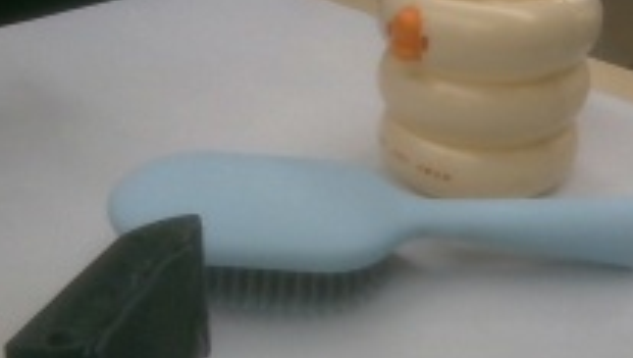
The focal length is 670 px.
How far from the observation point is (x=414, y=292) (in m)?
0.270

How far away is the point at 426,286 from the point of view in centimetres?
27.2

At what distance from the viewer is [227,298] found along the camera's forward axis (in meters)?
0.274

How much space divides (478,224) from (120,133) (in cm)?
23.1

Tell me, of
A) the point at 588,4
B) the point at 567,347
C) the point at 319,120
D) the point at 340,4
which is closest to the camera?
the point at 567,347

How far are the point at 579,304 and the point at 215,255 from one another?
144 mm

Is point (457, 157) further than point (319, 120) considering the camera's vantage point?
No

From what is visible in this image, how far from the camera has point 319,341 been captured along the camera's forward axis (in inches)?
9.87

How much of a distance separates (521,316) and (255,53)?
0.309 metres

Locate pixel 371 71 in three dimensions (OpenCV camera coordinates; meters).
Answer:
(0.039, -0.073, 0.459)

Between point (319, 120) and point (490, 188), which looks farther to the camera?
point (319, 120)

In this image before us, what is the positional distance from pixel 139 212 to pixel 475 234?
0.130 metres

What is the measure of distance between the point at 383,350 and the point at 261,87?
0.244 meters

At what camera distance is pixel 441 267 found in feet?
0.922

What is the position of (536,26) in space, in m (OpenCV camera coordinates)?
(0.092, -0.063, 0.271)

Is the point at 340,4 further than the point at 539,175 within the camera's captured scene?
Yes

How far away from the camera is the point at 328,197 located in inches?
10.11

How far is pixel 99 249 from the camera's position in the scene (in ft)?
1.005

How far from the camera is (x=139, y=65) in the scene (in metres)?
0.487

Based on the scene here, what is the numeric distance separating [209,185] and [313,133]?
5.36 inches

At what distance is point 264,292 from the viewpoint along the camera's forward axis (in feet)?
0.904

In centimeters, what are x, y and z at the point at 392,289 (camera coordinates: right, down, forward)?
(3.2, 4.6, 27.2)

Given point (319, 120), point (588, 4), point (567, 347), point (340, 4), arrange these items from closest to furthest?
point (567, 347) → point (588, 4) → point (319, 120) → point (340, 4)
